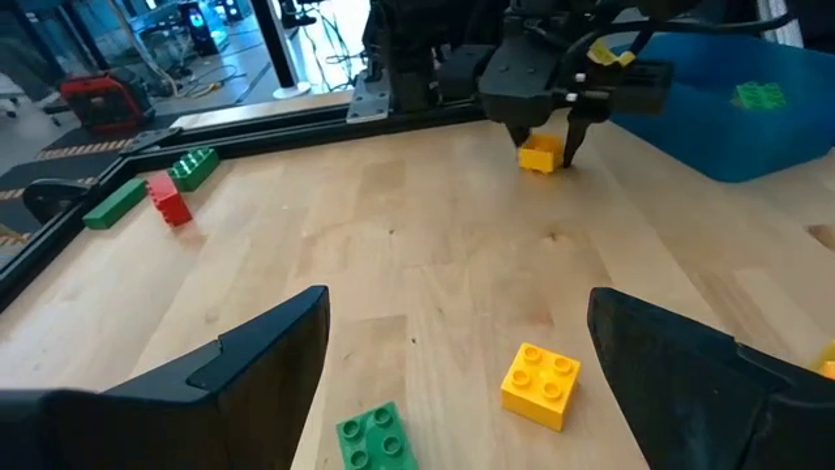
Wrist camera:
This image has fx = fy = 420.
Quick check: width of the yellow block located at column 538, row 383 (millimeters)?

33

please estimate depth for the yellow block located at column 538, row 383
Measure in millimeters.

213

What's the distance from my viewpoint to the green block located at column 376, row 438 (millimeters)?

203

